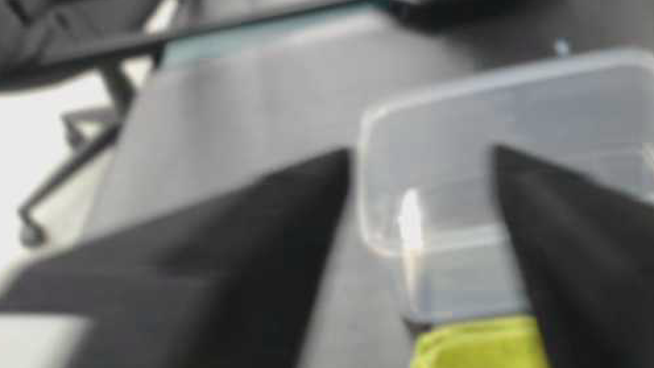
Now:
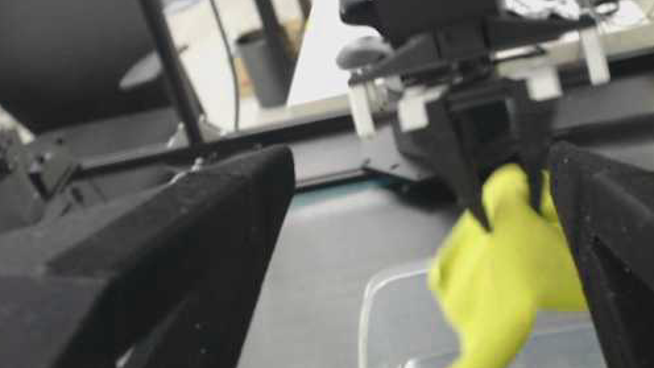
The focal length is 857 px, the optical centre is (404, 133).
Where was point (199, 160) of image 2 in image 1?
out of view
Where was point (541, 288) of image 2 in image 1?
moved
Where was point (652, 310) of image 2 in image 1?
on the gripper
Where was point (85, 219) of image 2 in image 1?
on the gripper
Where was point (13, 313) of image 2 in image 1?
on the gripper
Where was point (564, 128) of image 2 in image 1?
out of view
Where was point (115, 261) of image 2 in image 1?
on the gripper
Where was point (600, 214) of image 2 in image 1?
on the gripper
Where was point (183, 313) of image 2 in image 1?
on the gripper
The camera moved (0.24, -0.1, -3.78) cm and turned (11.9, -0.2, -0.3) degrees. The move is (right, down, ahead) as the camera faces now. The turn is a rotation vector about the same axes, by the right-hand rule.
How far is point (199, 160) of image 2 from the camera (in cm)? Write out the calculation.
Match in image 1: out of view, so can't triangulate
Estimated depth ≈ 104.1 cm
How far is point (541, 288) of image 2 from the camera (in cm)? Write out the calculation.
Match in image 1: it moved, so can't triangulate
Estimated depth ≈ 39.7 cm
